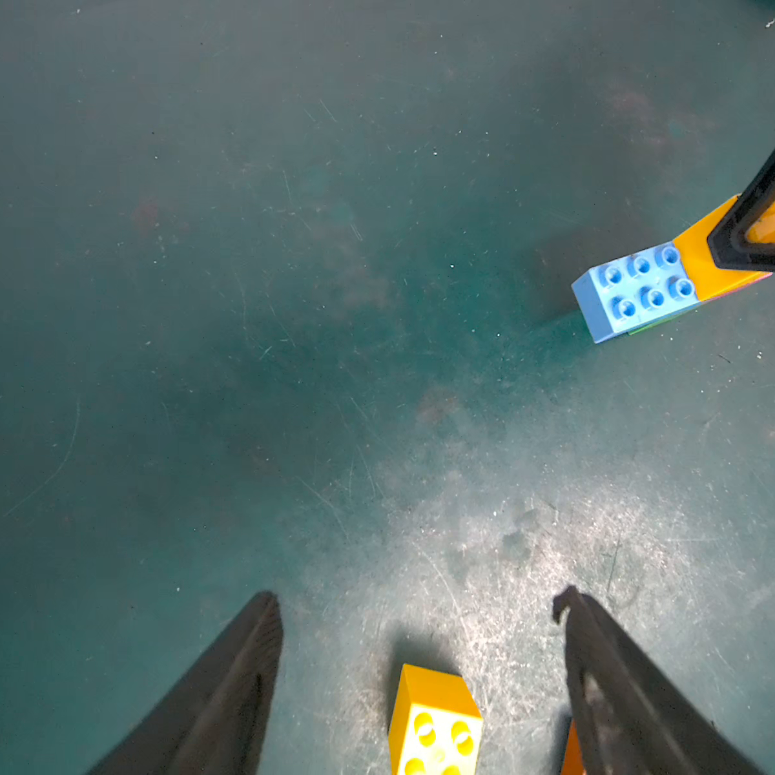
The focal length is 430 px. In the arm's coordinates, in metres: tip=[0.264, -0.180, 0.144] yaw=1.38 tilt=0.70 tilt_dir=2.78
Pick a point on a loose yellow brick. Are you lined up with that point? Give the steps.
Loose yellow brick: at (433, 722)
Where the gripper would land if it went straight down: (384, 542)
Offset right in the image ≈ 0.019 m
Offset up in the image ≈ -0.062 m
Image right, in the arm's axes = (cos(yaw), sin(yaw)) = (cos(1.38), sin(1.38)) = (0.190, 0.982)
Image up, in the arm's axes = (-sin(yaw), cos(yaw)) = (-0.982, 0.190)
Move = offset right × image right + offset up × image up = 0.019 × (0.190, 0.982) + (-0.062) × (-0.982, 0.190) = (0.064, 0.007) m
Target = tip + move = (0.264, -0.180) + (0.064, 0.007) = (0.328, -0.173) m
Distance to move = √(0.064² + 0.007²) = 0.064 m
Lined up (within 0.02 m)? 0.064 ≥ 0.02, so no
